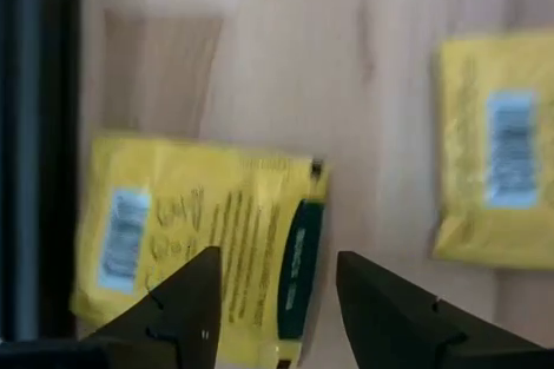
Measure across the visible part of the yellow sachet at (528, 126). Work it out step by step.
Actual span ≈ 6.1 cm
Edge pixels: (528, 33), (528, 267)
Span in pixels = 267 − 33 = 234 px
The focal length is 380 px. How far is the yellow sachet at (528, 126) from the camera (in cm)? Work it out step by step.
Distance = focal length × actual span / span in pixels = 380 × 6.1 / 234 = 9.9 cm
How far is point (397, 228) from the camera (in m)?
0.111
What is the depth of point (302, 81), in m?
0.113
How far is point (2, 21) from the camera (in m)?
0.108
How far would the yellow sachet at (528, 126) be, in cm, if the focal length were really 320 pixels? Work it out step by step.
Distance = focal length × actual span / span in pixels = 320 × 6.1 / 234 = 8.3 cm
